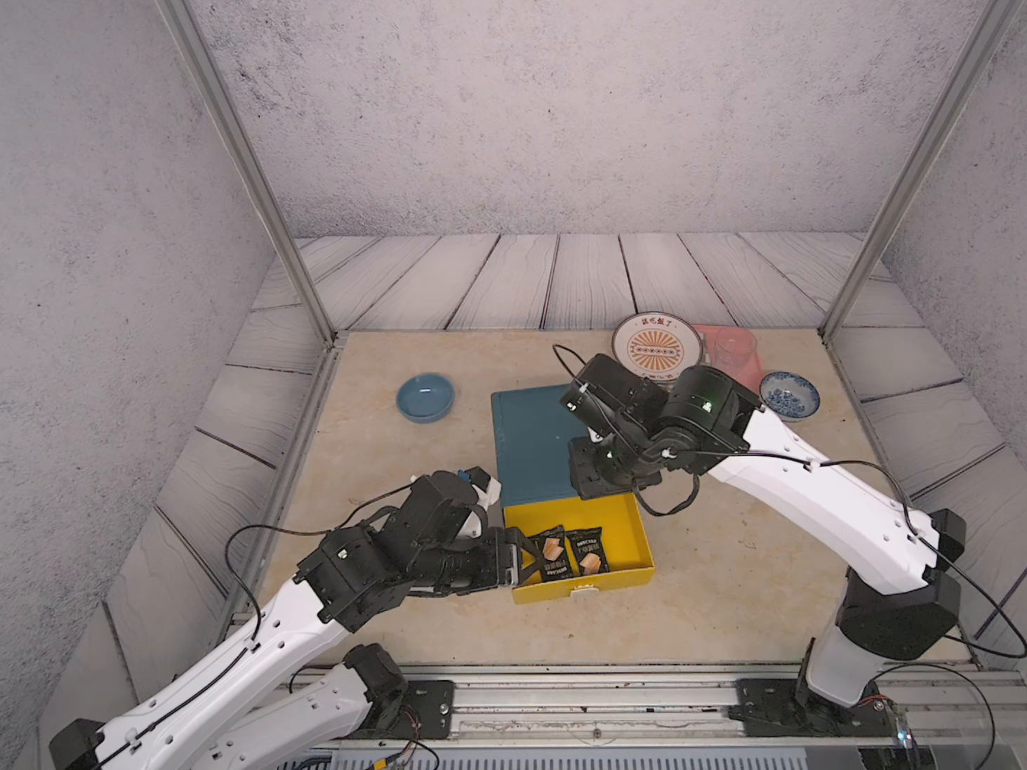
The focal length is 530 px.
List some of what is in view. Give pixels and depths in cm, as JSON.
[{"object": "blue ceramic dish", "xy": [426, 397], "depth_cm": 110.2}, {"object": "aluminium mounting rail", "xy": [493, 707], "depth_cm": 76.1}]
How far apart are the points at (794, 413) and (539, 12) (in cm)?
84.8
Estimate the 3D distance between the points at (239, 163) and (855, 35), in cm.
102.7
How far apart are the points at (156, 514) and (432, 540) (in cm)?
46.4
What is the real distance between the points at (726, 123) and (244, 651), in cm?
98.7
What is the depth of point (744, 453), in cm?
42.3
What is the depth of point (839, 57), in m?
0.837
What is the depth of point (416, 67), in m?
0.846
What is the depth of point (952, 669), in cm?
78.0
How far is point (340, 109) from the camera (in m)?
0.893
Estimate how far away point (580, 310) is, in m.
1.233
